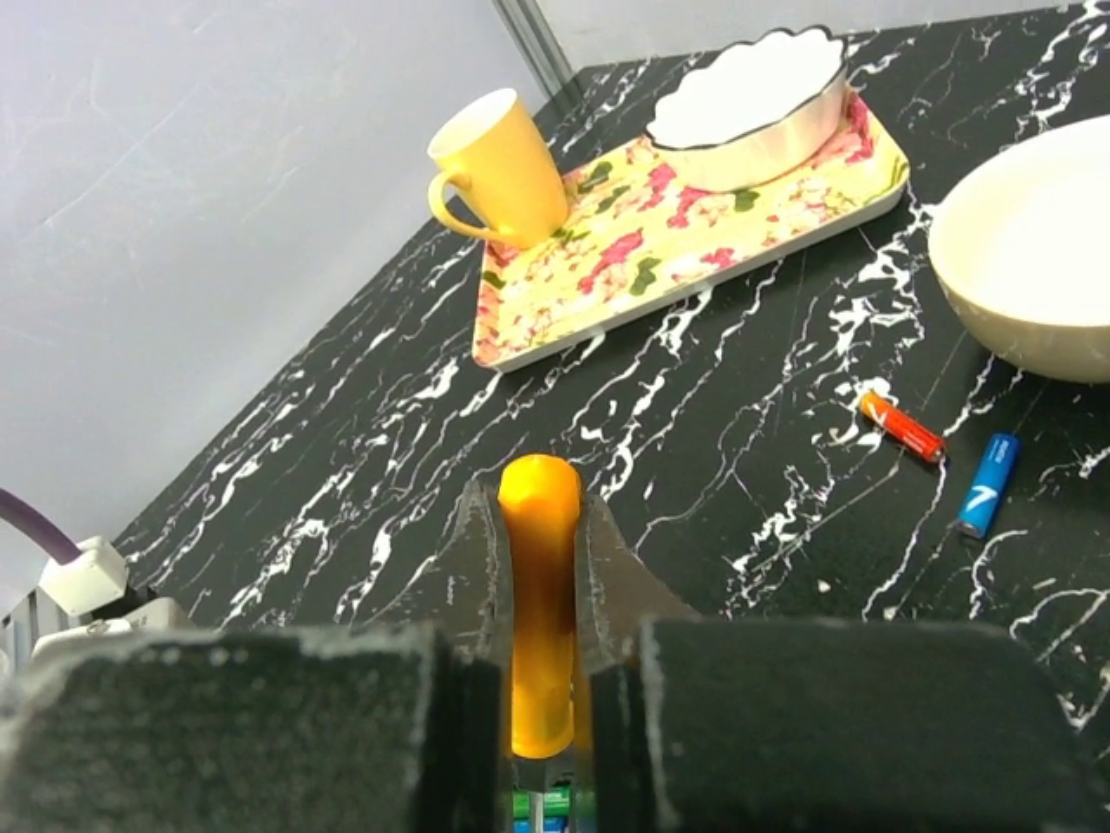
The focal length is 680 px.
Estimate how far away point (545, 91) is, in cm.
78.6
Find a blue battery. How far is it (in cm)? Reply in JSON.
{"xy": [984, 495], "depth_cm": 25.6}
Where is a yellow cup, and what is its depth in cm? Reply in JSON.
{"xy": [491, 155], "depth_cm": 49.4}
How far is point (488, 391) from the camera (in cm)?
47.5
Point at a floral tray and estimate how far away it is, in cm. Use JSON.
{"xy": [646, 242], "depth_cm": 48.1}
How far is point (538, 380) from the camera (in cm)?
45.3
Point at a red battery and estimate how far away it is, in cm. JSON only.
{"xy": [888, 417], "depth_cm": 29.7}
